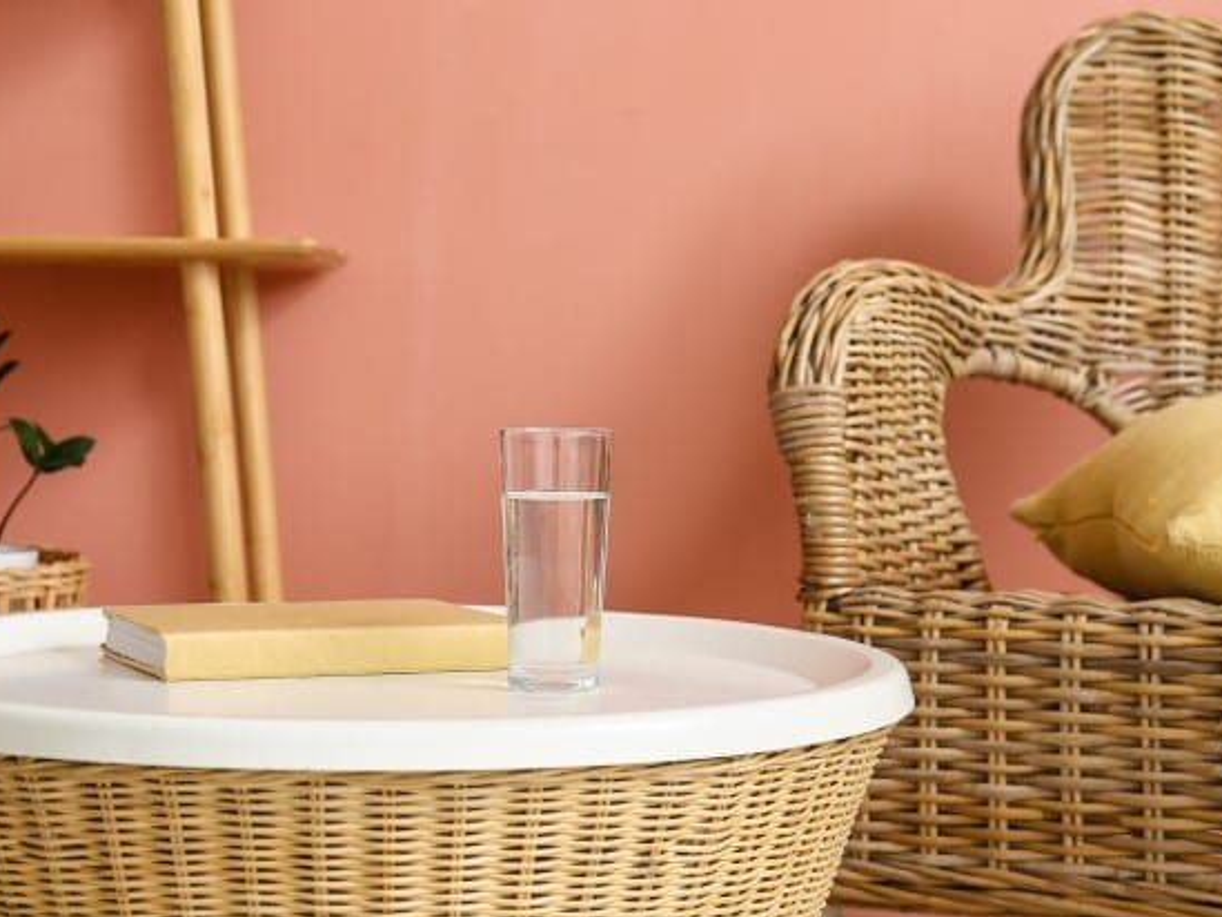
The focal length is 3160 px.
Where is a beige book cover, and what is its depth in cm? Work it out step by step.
Location: (306, 639)
Opposite edges: (105, 639), (506, 635)
Size in the image = √((506 − 105)² + (639 − 635)²) = 401 px
Physical size ≈ 22.8 cm
Distance = focal length × physical size / size in the image = 3160 × 22.8 / 401 = 179.7 cm
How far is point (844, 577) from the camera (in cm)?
214.0
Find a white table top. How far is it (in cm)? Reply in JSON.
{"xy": [355, 717], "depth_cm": 161.8}
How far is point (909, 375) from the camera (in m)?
2.297
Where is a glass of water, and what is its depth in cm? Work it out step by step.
Location: (555, 553)
Opposite edges: (553, 691), (555, 428)
Size in the image = √((555 − 553)² + (691 − 428)²) = 263 px
Physical size ≈ 14.5 cm
Distance = focal length × physical size / size in the image = 3160 × 14.5 / 263 = 174.2 cm
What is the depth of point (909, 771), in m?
2.116
